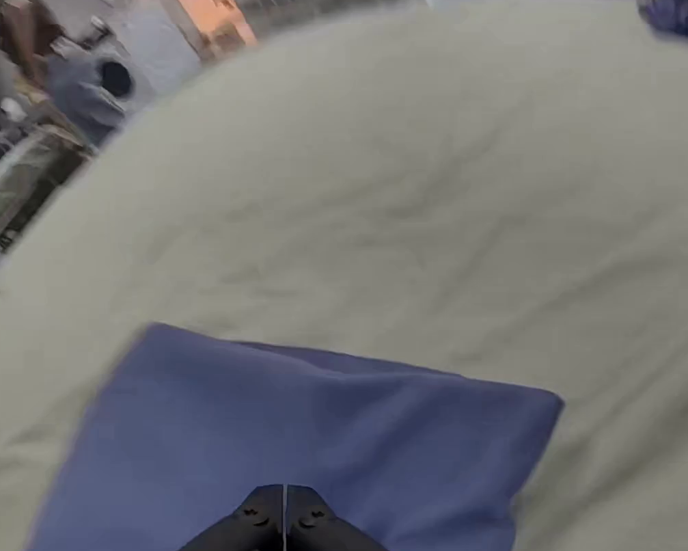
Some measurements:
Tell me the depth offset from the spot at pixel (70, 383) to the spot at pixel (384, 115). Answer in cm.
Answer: Depth-wise, the spot at pixel (384, 115) exceeds the spot at pixel (70, 383) by 10.8 cm.
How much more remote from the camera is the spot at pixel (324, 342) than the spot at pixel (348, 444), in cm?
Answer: The camera's distance to the spot at pixel (324, 342) is greater than its distance to the spot at pixel (348, 444) by 6.7 cm.
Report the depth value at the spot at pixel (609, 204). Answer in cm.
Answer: The distance between the lens and the spot at pixel (609, 204) is 21.2 cm.
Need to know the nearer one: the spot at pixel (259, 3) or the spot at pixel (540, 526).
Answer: Of the two, the spot at pixel (259, 3) and the spot at pixel (540, 526), the one nearest the camera is the spot at pixel (540, 526).
